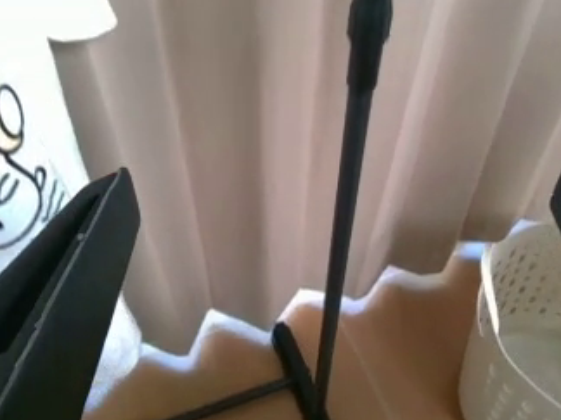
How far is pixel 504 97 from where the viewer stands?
0.943m

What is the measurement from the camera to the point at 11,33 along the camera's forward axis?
0.528 meters

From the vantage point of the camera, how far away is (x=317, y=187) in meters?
1.022

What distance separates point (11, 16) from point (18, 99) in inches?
2.99

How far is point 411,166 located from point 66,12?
654mm

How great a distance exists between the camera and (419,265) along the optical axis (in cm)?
126.5

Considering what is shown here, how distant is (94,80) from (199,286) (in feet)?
1.786

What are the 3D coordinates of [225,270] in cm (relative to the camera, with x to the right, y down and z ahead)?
(-10.3, 11.7, 110.1)

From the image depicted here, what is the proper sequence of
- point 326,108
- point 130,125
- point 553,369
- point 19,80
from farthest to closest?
1. point 553,369
2. point 326,108
3. point 130,125
4. point 19,80

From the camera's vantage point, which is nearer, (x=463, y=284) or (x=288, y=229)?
(x=288, y=229)

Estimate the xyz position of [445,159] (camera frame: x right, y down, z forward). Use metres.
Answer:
(0.311, -0.094, 1.043)

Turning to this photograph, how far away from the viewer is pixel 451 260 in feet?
4.465

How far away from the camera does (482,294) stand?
820 mm

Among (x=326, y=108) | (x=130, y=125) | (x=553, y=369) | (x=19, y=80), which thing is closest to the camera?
(x=19, y=80)

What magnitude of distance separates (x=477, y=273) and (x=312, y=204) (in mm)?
522

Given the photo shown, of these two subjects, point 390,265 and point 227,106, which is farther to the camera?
point 390,265

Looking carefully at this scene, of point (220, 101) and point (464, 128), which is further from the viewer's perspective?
point (464, 128)

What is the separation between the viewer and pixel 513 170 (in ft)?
3.755

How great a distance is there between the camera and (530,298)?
1121 millimetres

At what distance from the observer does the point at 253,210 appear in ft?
3.104

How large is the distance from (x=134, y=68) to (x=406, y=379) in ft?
2.660

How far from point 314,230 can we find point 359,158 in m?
0.533

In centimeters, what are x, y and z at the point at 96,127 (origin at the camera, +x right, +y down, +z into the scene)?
(-22.8, -10.4, 71.4)
